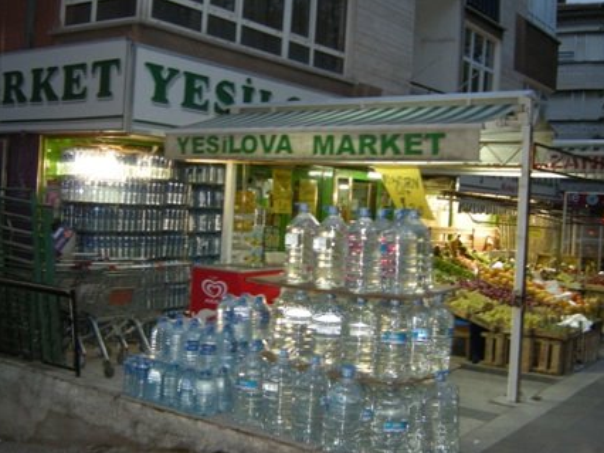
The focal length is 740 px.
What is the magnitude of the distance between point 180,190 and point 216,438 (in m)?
4.97

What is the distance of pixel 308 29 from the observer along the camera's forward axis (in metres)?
12.6

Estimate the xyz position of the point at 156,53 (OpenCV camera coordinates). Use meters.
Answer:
(-1.87, -2.23, 9.44)

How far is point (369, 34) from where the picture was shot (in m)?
13.7

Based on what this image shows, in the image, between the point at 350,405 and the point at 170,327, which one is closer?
the point at 350,405

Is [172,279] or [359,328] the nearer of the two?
[359,328]

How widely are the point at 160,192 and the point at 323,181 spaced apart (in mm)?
3720

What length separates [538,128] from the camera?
7.51m

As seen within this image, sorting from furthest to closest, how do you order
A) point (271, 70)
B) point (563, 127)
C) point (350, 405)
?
point (563, 127) → point (271, 70) → point (350, 405)

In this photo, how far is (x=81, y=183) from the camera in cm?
936

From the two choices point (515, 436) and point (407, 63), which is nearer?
point (515, 436)

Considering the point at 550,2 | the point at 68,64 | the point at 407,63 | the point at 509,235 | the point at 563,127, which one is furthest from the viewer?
the point at 563,127

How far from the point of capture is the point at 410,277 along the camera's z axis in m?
5.85

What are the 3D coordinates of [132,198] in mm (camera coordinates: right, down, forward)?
(-2209, -370, 9587)

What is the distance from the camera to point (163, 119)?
958cm

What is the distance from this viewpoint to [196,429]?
6086 mm

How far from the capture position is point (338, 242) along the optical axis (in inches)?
237

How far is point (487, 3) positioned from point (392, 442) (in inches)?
600

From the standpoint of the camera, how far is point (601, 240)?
1517 cm

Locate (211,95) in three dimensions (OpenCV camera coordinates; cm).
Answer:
(-126, -183, 1031)

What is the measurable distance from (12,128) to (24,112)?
1.17 feet

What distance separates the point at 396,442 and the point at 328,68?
29.3 ft

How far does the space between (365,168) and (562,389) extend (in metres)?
6.23
